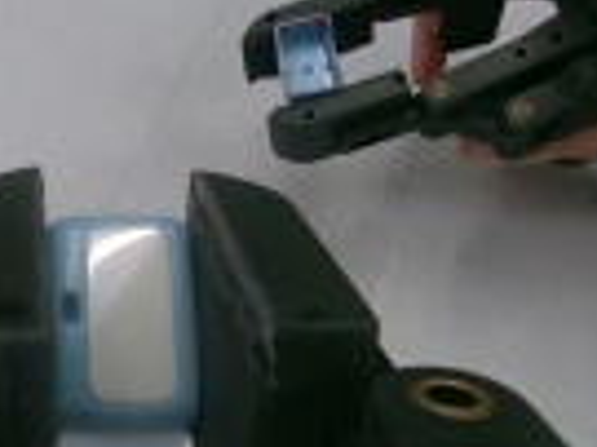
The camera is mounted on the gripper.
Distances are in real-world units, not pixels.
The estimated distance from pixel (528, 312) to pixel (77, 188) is 15.9 cm.
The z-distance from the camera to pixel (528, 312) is 35.5 cm.
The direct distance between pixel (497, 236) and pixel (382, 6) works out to 10.1 cm.
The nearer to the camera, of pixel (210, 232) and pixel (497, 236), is pixel (210, 232).
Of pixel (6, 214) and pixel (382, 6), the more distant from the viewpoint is pixel (382, 6).
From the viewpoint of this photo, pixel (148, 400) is 10.1 cm away.
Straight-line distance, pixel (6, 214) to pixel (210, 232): 2.2 cm.
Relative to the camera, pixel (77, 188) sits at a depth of 32.3 cm.
